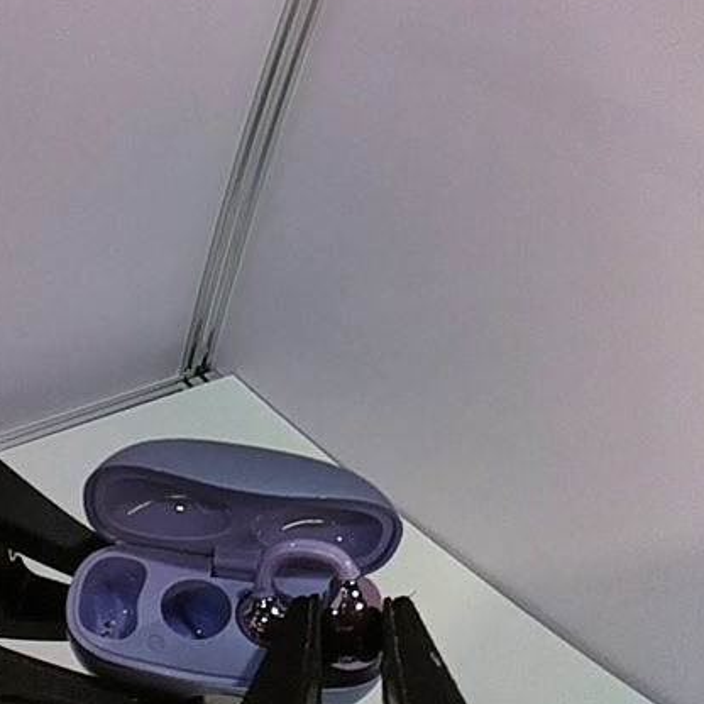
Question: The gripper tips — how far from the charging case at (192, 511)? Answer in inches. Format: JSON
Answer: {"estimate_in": 1.5}

